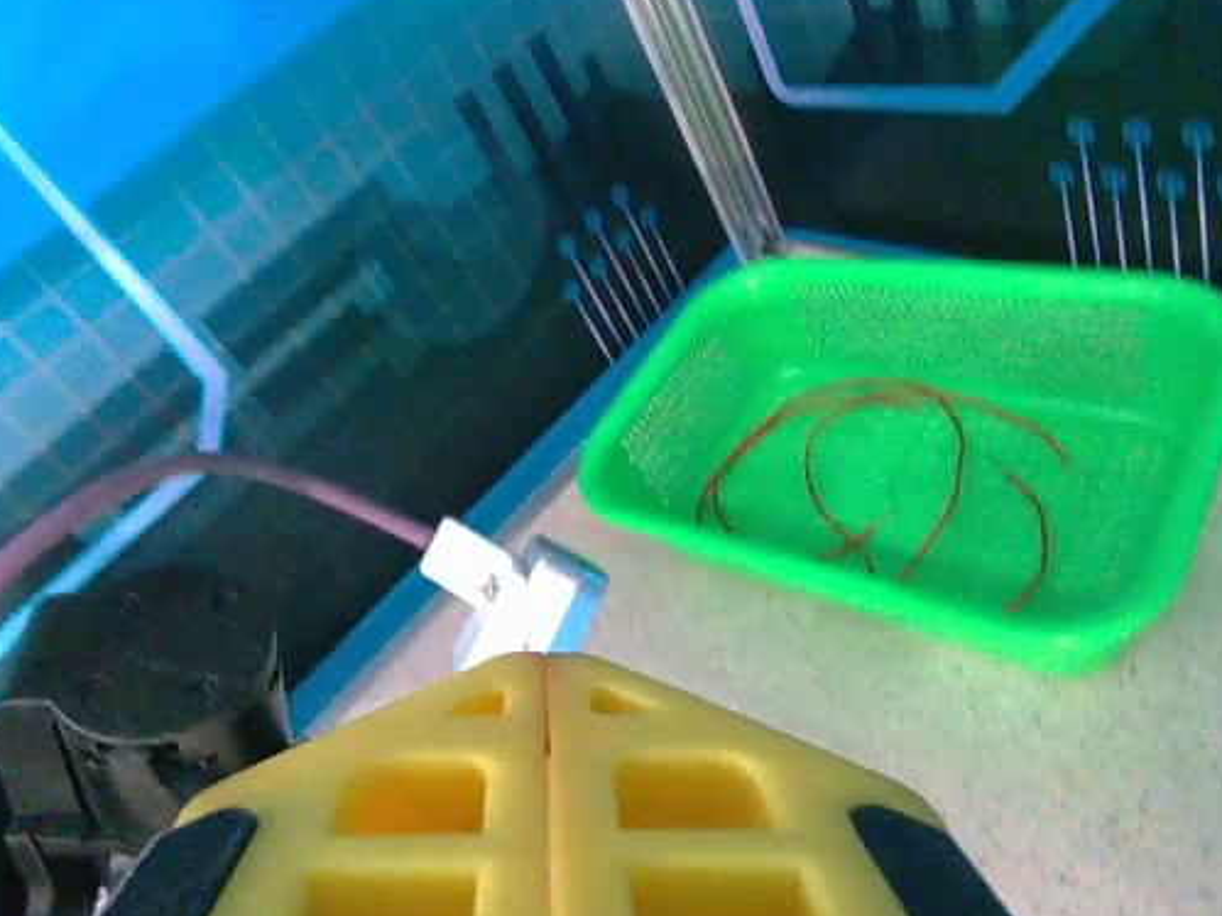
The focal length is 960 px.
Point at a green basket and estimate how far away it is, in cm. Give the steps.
Position in the image: (1132, 363)
Opposite edges: (672, 330), (1208, 504)
Apparent size = √((1208 − 672)² + (504 − 330)²) = 564 px
Physical size ≈ 37.3 cm
Depth = focal length × physical size ÷ apparent size = 960 × 37.3 ÷ 564 = 63.5 cm
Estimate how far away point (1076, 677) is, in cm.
51.8
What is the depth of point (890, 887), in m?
0.054
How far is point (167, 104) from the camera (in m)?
0.648
